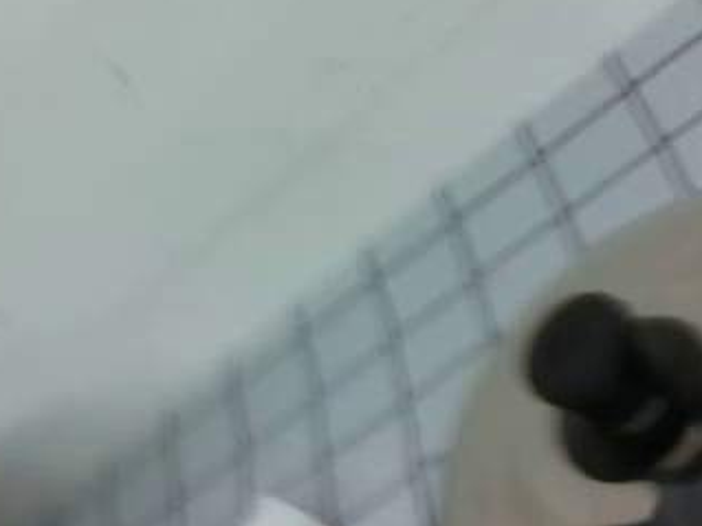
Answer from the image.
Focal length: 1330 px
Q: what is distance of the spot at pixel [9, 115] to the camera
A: ~60.0 centimeters
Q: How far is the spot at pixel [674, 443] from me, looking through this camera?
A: ~43.1 centimeters
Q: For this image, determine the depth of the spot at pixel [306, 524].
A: ~54.5 centimeters
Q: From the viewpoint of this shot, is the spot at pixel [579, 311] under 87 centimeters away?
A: Yes
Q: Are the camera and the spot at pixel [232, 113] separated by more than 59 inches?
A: No
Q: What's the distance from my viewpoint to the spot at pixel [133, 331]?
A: ~68.8 centimeters
